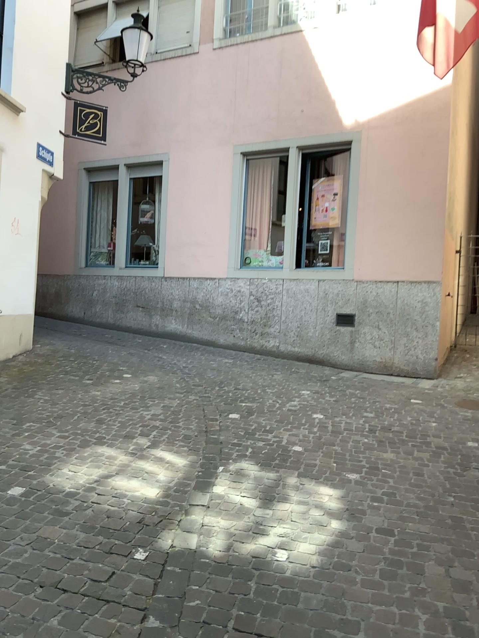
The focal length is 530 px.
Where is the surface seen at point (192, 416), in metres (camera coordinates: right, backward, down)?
(-0.42, -4.58, 0.86)

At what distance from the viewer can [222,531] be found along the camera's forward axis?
106 inches

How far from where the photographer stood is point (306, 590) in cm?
221

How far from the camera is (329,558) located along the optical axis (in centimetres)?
247

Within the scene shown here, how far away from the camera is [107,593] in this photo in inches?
84.5

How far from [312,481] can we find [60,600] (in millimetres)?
1738

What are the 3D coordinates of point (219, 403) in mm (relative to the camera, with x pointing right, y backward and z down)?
(-198, -4984, 817)

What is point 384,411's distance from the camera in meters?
4.97

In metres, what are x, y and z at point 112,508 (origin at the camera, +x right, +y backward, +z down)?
(-0.69, -2.86, 1.04)

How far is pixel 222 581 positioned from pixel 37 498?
4.07ft

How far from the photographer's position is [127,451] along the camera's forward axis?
3701 mm

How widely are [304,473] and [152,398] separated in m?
1.97

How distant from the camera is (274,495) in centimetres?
313

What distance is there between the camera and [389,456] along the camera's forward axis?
152 inches

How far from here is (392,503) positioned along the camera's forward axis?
10.1 feet

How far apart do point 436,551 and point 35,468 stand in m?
2.37
